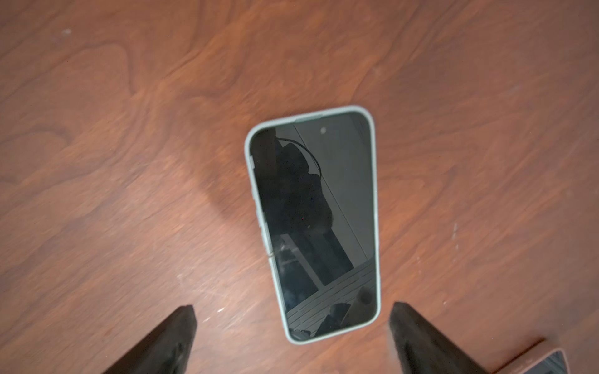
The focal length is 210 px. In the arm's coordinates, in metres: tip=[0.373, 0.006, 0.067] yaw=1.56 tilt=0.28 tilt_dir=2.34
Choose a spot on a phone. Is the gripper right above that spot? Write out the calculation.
Phone: pixel (313, 223)
Going straight down, the gripper lands at: (281, 254)
Gap right in the picture ~ 0.021 m
Gap up in the picture ~ 0.019 m
Picture right, in the arm's axes = (cos(yaw), sin(yaw)) = (cos(1.56), sin(1.56)) = (0.011, 1.000)
Picture up, in the arm's axes = (-sin(yaw), cos(yaw)) = (-1.000, 0.011)
Move = gap right * picture right + gap up * picture up = 0.021 * (0.011, 1.000) + 0.019 * (-1.000, 0.011) = (-0.019, 0.021) m
Target = tip + move = (0.373, 0.006) + (-0.019, 0.021) = (0.354, 0.027) m
Length of the move = sqrt((-0.019)**2 + 0.021**2) = 0.028 m
Lined up (within 0.02 m)? 0.028 >= 0.02, so no
